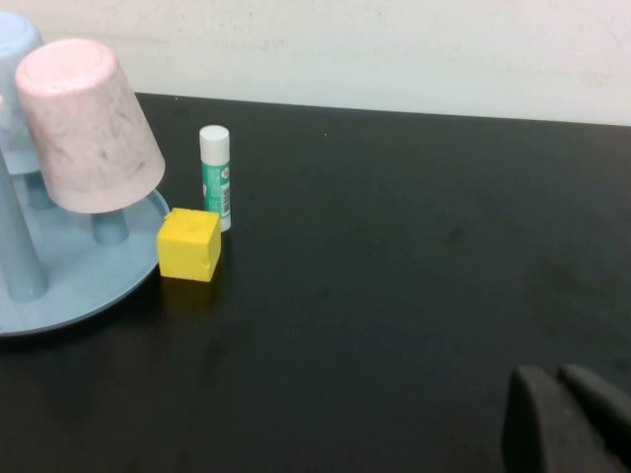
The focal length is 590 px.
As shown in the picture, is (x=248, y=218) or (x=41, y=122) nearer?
(x=41, y=122)

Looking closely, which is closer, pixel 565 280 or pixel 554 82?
pixel 565 280

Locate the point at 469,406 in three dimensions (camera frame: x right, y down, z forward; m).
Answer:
(0.090, 0.090, 0.332)

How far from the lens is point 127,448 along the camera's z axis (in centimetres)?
29.7

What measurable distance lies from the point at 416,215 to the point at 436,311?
0.10 meters

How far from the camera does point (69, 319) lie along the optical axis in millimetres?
342

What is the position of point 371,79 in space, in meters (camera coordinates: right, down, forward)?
(0.059, -0.153, 0.553)

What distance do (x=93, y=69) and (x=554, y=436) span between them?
277 millimetres

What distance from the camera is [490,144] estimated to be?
1.761ft

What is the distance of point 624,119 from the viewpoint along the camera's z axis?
0.57 m

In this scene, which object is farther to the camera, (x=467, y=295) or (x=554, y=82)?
(x=554, y=82)

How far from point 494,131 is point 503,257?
0.18m

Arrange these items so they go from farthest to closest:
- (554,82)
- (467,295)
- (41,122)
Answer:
(554,82), (467,295), (41,122)

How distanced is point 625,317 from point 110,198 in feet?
1.08

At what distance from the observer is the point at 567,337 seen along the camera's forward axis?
0.38 m

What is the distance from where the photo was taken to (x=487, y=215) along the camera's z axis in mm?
460

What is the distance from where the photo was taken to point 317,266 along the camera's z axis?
40.4cm

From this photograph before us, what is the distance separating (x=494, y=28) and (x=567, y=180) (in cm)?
14.7

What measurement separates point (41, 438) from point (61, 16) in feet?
1.28

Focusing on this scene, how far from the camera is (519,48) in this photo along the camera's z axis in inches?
20.97

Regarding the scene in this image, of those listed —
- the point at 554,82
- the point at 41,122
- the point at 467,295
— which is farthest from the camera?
the point at 554,82

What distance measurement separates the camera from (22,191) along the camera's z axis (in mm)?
413

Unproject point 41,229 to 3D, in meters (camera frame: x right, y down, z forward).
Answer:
(-0.177, -0.010, 0.401)
